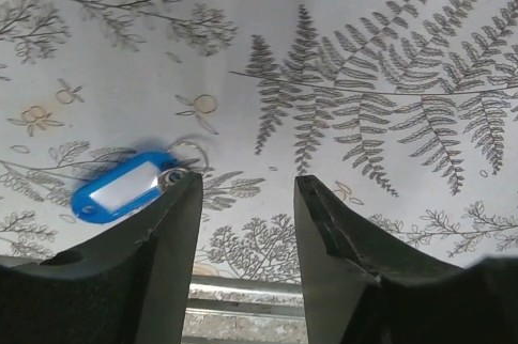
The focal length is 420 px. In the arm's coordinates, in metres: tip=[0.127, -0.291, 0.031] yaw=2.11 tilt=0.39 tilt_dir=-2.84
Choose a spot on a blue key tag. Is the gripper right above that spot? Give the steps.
Blue key tag: at (133, 184)
Spot straight below the gripper: (240, 150)
Error right in the picture ≈ -0.045 m
Error up in the picture ≈ -0.014 m
Picture right, in the arm's axes = (cos(yaw), sin(yaw)) = (cos(2.11), sin(2.11)) = (-0.513, 0.858)
Picture up, in the arm's axes = (-sin(yaw), cos(yaw)) = (-0.858, -0.513)
Move = error right × picture right + error up × picture up = -0.045 × (-0.513, 0.858) + (-0.014) × (-0.858, -0.513) = (0.035, -0.031) m
Target = tip + move = (0.127, -0.291) + (0.035, -0.031) = (0.162, -0.322) m
Length of the move = √(0.035² + (-0.031)²) = 0.047 m
Lined up (within 0.02 m)? 0.047 ≥ 0.02, so no
